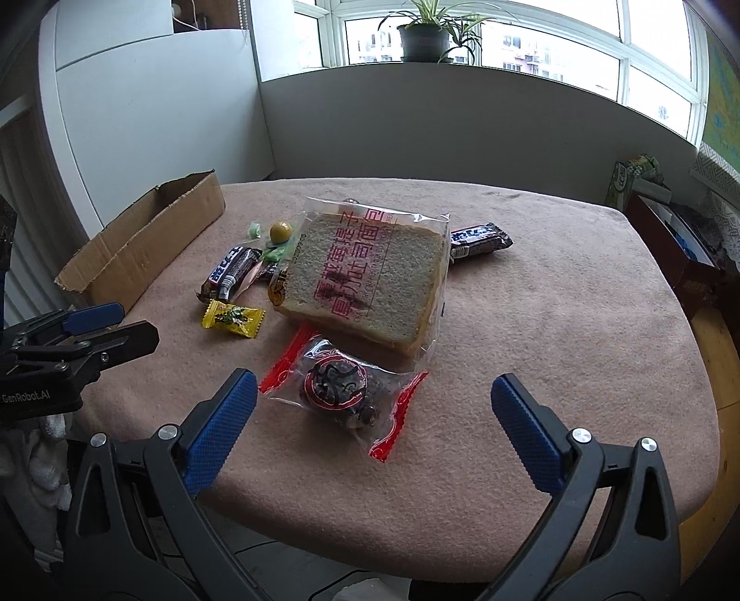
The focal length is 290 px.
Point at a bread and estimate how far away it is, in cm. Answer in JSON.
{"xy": [353, 282], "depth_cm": 17.6}
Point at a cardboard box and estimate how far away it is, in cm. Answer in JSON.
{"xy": [147, 242], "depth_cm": 24.1}
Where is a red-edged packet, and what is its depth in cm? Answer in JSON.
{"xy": [368, 399], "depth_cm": 13.7}
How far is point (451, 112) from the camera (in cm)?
63.4
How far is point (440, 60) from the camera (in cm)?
55.3
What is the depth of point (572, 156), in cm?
60.6
